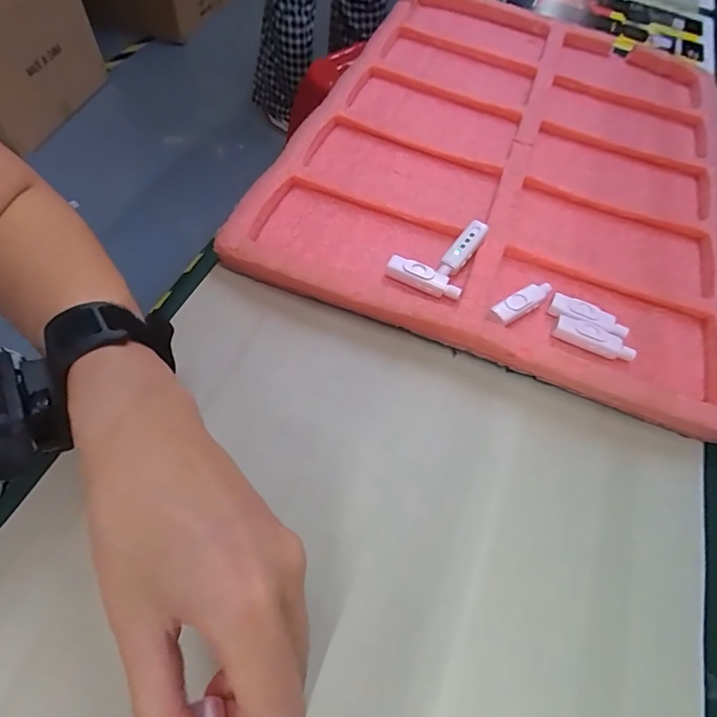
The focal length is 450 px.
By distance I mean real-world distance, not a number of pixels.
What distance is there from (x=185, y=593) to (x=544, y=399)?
0.254 m

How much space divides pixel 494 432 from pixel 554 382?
0.056 m

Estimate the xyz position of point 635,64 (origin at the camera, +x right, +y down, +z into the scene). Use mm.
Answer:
(342, -362, 555)

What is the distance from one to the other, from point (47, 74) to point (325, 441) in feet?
6.109

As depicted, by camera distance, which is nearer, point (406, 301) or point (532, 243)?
point (406, 301)

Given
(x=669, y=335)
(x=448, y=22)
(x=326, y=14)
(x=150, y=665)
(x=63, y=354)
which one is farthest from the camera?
(x=326, y=14)

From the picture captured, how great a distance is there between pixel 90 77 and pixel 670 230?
178.9cm

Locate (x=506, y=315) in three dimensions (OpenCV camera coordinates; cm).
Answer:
(10.4, -3.0, 31.6)

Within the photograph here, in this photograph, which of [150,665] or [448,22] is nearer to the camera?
[150,665]

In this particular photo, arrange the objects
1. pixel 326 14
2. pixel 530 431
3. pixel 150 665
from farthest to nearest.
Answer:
pixel 326 14 > pixel 530 431 > pixel 150 665

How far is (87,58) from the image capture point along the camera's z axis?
56.77 inches

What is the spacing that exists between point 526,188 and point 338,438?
0.949ft

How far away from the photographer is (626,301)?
1.143 feet

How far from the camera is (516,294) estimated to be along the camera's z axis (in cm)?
32.1

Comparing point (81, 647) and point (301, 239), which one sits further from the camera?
point (301, 239)

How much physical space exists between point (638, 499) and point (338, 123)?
0.388m

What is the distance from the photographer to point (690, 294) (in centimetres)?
34.9

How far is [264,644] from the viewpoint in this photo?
0.467 feet

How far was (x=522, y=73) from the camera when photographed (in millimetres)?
508

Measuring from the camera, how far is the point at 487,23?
22.24 inches

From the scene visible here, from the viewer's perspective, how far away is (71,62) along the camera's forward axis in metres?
1.453

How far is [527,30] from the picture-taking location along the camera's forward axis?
0.551 meters

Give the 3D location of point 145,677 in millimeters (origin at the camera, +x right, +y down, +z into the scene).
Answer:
(-75, 113, 159)
